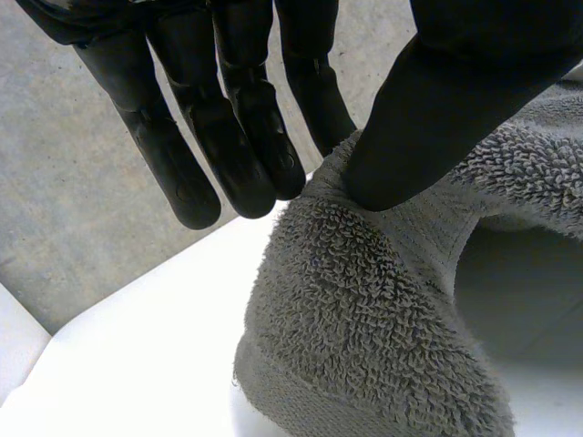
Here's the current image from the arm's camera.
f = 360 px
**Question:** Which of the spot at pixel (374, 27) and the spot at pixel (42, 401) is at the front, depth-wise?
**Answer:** The spot at pixel (42, 401).

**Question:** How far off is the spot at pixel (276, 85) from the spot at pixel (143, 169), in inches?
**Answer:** 11.0 inches.

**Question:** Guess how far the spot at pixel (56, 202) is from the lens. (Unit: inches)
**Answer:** 22.7 inches.

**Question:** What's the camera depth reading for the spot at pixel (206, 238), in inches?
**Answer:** 25.4 inches.

